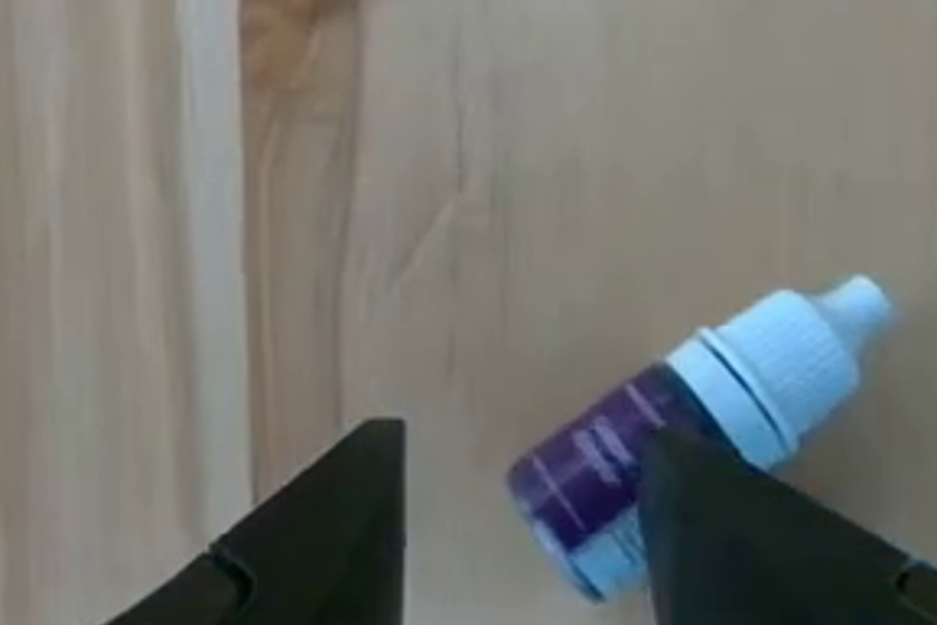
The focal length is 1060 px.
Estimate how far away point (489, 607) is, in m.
0.134
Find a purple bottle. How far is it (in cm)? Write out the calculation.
Pixel: (753, 382)
Endpoints: (544, 547), (882, 294)
Size in the image = √((882 − 544)² + (547 − 294)²) = 422 px
Real size ≈ 5.0 cm
Depth = focal length × real size ÷ size in the image = 1060 × 5.0 ÷ 422 = 12.6 cm
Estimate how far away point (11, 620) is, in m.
0.135
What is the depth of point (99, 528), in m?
0.135
